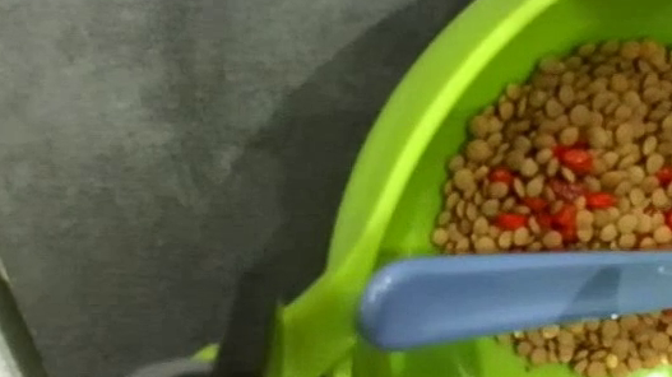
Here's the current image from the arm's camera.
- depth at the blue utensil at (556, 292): 191 millimetres.
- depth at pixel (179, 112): 237 millimetres.
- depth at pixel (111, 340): 247 millimetres.
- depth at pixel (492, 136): 239 millimetres.
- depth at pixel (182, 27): 232 millimetres.
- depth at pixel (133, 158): 237 millimetres.
